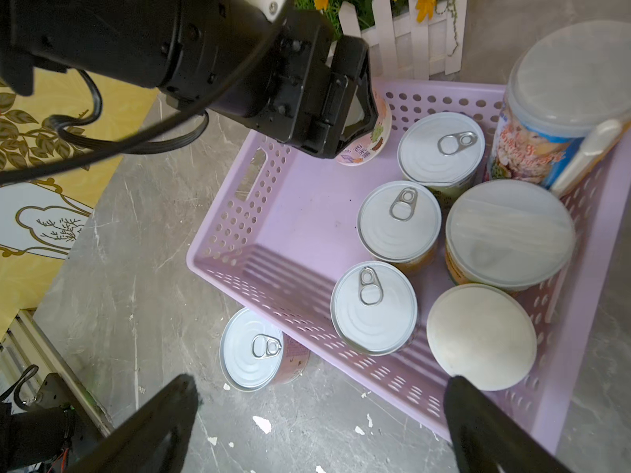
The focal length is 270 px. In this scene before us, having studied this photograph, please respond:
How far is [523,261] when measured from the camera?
7.09 inches

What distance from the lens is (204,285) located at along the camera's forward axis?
15.46 inches

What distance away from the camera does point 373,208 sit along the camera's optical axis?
262mm

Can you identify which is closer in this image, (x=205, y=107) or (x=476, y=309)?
(x=205, y=107)

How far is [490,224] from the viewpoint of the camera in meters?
0.194

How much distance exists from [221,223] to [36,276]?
0.524 meters

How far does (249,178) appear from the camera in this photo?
1.199 ft

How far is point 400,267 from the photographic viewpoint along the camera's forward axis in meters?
0.249

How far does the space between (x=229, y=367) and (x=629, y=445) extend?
326mm

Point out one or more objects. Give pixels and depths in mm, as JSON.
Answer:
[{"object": "basket", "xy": [240, 228], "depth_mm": 352}]

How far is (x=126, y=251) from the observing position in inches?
19.20

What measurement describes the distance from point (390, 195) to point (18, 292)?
743mm

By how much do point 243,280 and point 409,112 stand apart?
0.899ft

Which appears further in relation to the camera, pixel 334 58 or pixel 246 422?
pixel 246 422

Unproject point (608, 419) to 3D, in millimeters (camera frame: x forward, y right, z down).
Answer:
(201, 223, 130)

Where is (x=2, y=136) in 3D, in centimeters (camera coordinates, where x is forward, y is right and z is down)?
(46.8, -55.0, -16.4)

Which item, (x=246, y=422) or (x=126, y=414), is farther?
(x=126, y=414)

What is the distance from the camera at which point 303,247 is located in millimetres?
348
